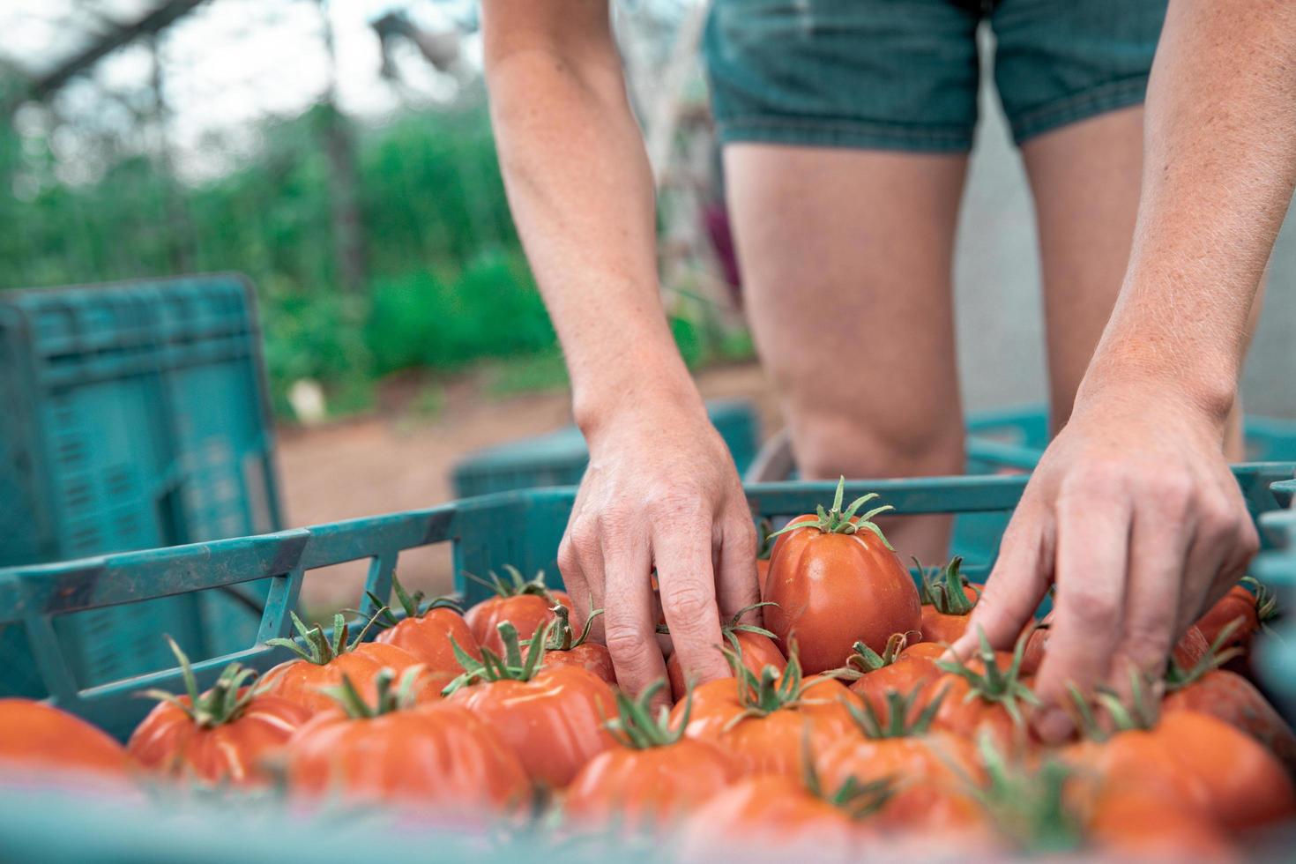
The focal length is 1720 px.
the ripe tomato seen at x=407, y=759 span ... 91 millimetres
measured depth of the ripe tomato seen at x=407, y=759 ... 640 millimetres
